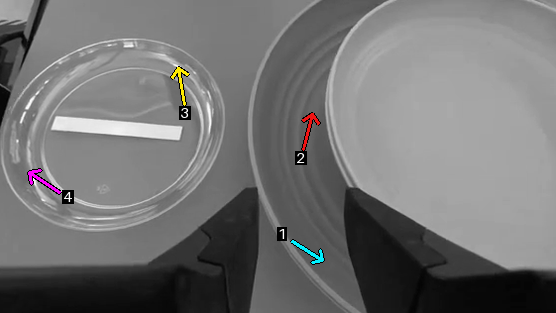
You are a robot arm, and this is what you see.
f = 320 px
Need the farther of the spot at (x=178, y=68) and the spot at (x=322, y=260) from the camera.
The spot at (x=178, y=68)
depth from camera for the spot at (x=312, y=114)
About 209 millimetres
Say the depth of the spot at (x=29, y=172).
About 212 millimetres
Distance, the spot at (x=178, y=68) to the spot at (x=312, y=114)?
About 119 millimetres
